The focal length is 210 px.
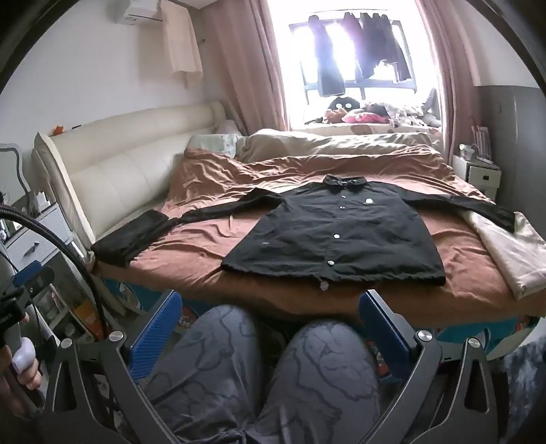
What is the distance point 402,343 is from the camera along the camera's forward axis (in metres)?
0.074

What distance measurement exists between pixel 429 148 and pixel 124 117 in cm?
183.5

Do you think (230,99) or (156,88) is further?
(230,99)

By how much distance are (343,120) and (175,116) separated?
5.123 feet

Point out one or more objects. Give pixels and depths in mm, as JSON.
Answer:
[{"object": "black shirt", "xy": [334, 232], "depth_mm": 482}, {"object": "bed", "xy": [341, 301], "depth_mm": 341}]

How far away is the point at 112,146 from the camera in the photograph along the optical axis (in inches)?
34.80

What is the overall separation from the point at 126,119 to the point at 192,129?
25.82 inches

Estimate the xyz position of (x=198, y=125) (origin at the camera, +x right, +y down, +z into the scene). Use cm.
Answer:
(-60.6, -91.5, 161.8)

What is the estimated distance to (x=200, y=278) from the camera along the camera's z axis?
417mm

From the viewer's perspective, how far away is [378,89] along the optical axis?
1894 millimetres

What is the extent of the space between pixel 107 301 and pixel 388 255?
113.4 centimetres

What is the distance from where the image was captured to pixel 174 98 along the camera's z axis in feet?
4.721

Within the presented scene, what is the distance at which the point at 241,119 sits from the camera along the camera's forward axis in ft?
6.033

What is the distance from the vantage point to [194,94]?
1.664 meters

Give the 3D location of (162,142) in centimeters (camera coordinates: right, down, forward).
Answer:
(-72.2, -60.4, 123.4)

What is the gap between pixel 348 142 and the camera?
49.17 inches

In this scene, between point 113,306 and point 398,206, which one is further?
point 113,306
